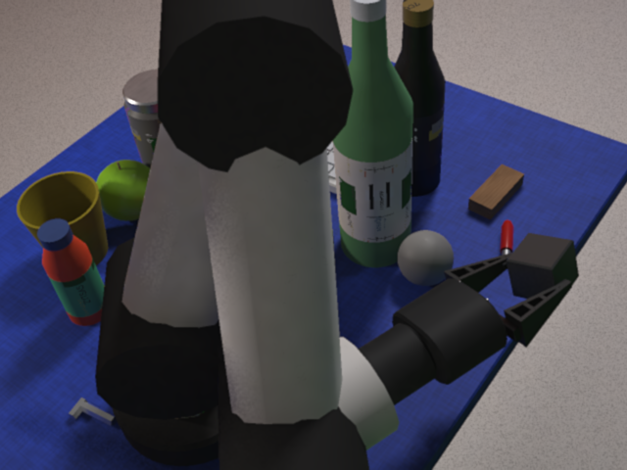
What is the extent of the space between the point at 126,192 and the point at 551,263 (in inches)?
18.38

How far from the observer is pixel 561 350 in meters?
1.668

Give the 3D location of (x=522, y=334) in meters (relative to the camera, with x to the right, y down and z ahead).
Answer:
(0.159, 0.076, 0.600)

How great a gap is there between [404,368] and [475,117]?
491mm

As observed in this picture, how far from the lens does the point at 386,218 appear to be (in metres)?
0.783

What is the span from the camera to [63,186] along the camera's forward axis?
86.0cm

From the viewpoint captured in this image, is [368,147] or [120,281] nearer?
[120,281]

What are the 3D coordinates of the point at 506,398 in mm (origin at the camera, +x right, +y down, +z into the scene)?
(391, 331, 1601)

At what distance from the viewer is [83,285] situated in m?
0.773

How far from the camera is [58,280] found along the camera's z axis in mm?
760

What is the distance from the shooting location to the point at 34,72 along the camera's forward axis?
2525 mm

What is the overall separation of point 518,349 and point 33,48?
1878mm

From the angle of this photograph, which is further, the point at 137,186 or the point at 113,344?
the point at 137,186

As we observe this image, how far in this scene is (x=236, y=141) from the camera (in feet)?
1.468

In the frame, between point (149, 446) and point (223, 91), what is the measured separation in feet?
1.238

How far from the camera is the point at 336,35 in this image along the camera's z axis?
425 millimetres

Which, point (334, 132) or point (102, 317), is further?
point (102, 317)
